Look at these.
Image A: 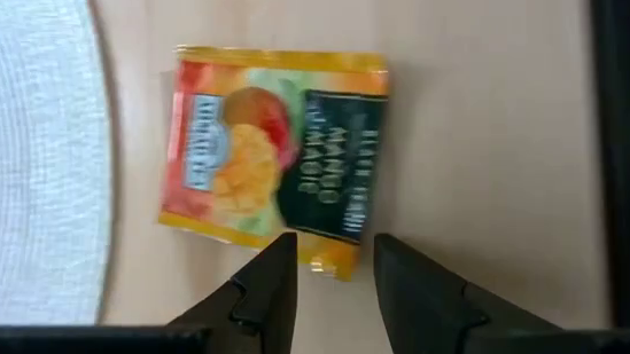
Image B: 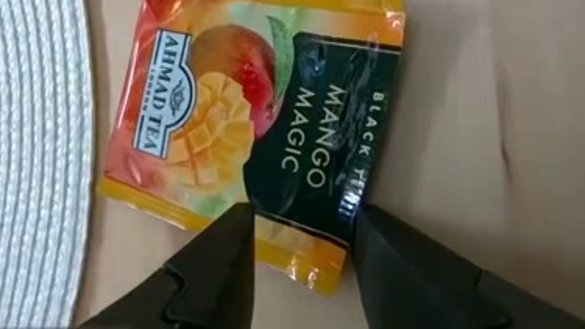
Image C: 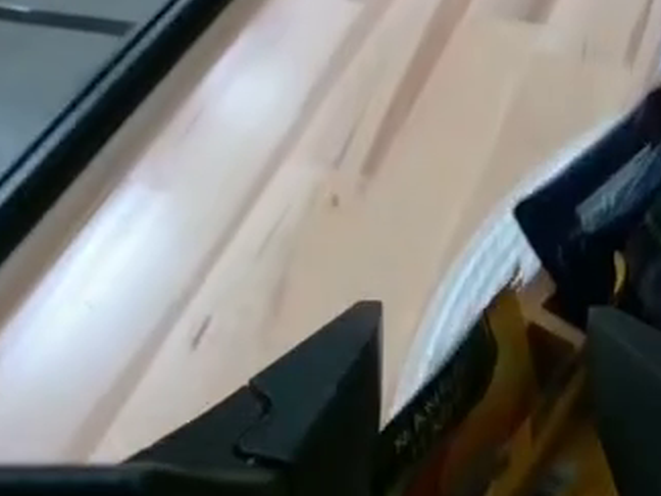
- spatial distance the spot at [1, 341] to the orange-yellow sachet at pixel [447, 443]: 229 millimeters.
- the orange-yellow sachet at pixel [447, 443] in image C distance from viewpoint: 149 millimeters.
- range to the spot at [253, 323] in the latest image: 273 millimeters.
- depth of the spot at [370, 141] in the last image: 321 millimeters.
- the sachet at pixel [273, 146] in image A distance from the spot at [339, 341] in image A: 68 millimeters.
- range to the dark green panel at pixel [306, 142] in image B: 109 millimeters.
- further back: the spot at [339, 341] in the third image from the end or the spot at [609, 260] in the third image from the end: The spot at [339, 341] in the third image from the end.
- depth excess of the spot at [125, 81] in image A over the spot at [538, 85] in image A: 55 millimeters.
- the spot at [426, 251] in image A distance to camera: 110 millimeters.
